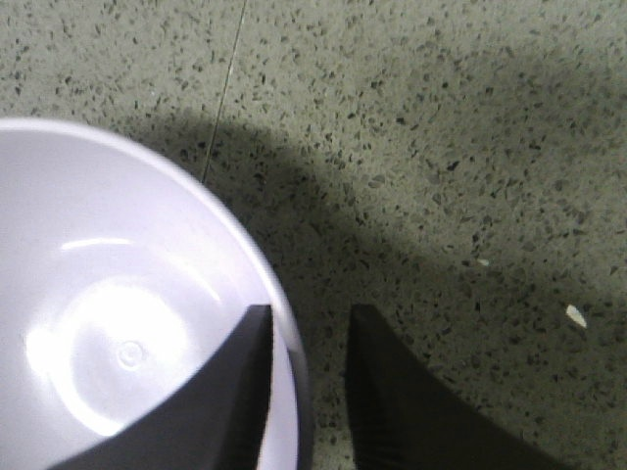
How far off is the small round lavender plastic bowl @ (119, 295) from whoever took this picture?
16.5 cm

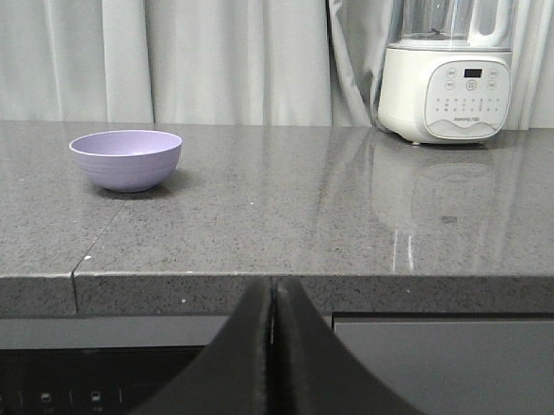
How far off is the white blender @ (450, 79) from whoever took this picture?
77.2 cm

